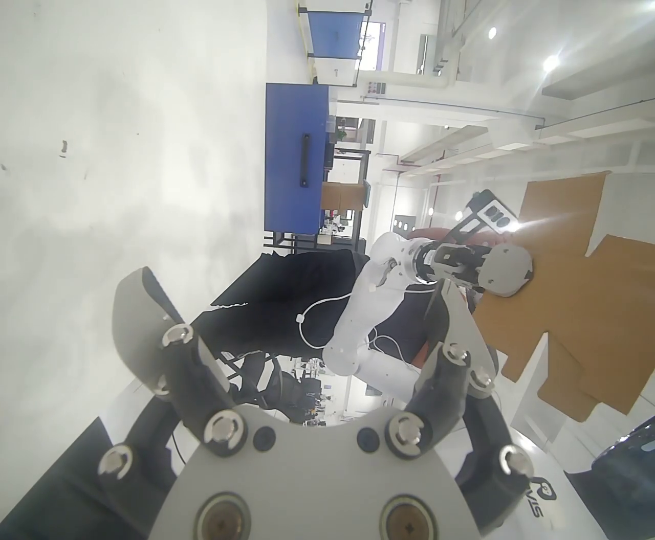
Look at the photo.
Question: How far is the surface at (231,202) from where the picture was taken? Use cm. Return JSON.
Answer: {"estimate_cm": 44.6}

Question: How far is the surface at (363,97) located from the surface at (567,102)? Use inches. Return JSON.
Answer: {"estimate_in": 166.2}

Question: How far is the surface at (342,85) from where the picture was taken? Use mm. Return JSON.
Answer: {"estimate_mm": 5520}

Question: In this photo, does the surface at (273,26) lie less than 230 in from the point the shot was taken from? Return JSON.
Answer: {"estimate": true}

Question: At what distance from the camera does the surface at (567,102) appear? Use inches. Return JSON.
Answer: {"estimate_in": 174.6}

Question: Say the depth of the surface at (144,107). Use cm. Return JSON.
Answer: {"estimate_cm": 22.1}

